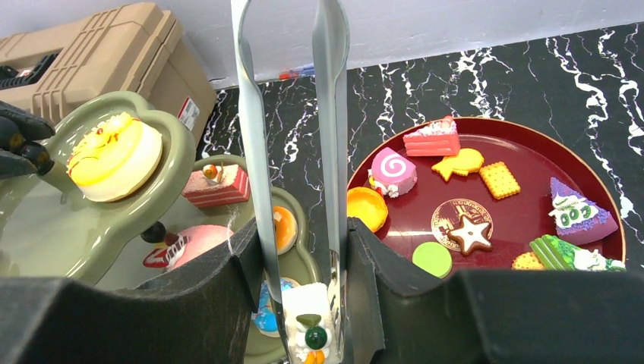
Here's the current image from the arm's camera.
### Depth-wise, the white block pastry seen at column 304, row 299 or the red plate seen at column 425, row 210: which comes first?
Closer: the white block pastry

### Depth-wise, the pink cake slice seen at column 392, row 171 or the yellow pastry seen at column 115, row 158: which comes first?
Closer: the yellow pastry

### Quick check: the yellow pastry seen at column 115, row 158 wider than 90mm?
Nope

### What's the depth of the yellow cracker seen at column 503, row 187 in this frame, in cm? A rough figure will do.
I'd estimate 40cm.

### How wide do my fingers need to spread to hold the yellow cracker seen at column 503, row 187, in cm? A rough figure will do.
About 3cm across.

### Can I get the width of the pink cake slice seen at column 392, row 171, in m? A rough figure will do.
About 0.06m, judging by the image.

